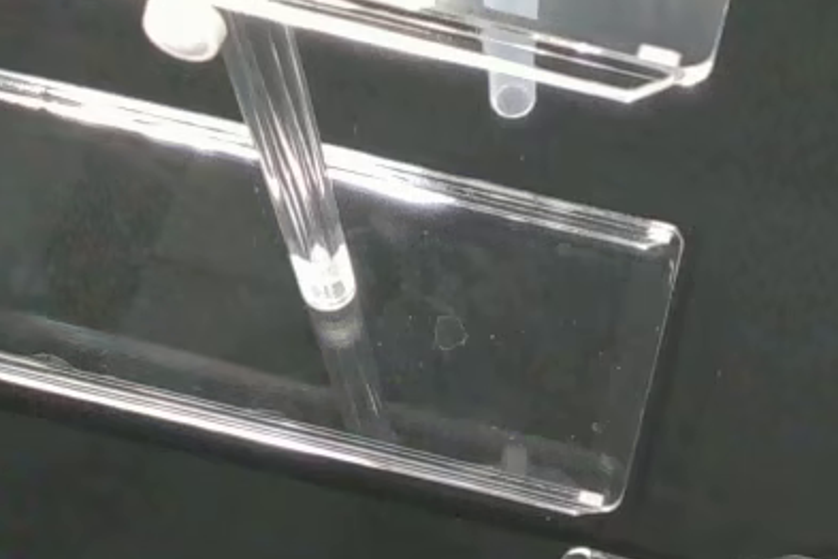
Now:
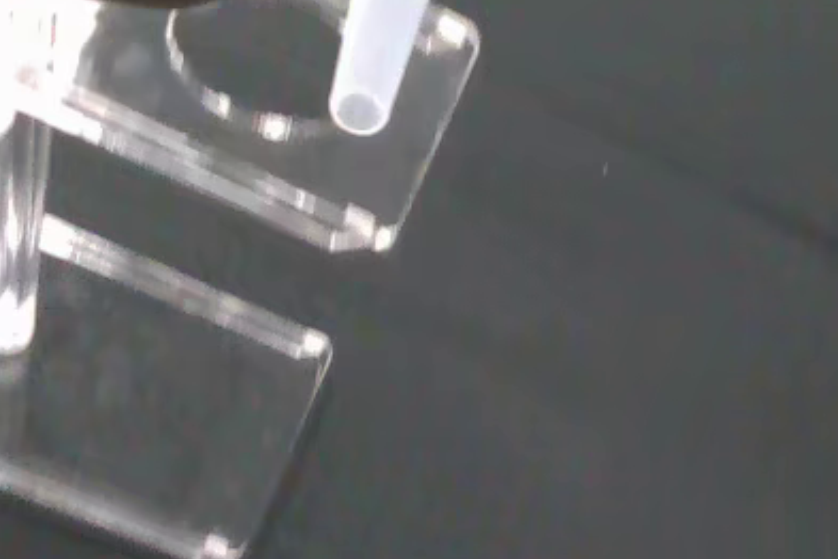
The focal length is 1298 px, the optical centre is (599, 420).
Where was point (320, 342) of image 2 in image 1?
[667, 233]
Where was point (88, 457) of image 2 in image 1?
[433, 417]
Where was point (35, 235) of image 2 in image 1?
[320, 171]
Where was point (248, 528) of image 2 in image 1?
[620, 477]
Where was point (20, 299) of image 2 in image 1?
[330, 248]
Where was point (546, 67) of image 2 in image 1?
out of view
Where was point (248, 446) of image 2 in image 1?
[607, 379]
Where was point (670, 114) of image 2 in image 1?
out of view
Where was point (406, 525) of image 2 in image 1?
[807, 452]
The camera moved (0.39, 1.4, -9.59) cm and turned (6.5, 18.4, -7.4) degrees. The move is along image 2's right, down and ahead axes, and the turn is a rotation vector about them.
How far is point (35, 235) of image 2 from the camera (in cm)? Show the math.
Same point in image 1: (320, 171)
Lens distortion: small
With the camera's turn undone = (320, 171) rotated by (-6.5, -18.4, 7.4) degrees = (-125, 233)
Disparity in x = -125 - 35 = -160 px
Pixels from centre = -125 - 599 = -724 px
Depth = (focal length × move right - pixels from centre × move ahead) / disparity = (1298 × 0.39 - (-724) × (-9.59)) / (-160) = (506.22 - 6943.16) / (-160) = -6436.94 / (-160) = 40.2 cm
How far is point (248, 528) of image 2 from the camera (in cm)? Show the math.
Same point in image 1: (620, 477)
Lens distortion: small
With the camera's turn undone = (620, 477) rotated by (-6.5, -18.4, 7.4) degrees = (171, 608)
Disparity in y = 608 - 528 = 80 px
Pixels from centre = 608 - 420 = 188 px
Depth = (focal length × move down - pixels from centre × move ahead) / disparity = (1298 × 1.4 - 188 × (-9.59)) / 80 = (1817.2 - (-1802.92)) / 80 = 3620.12 / 80 = 45.3 cm
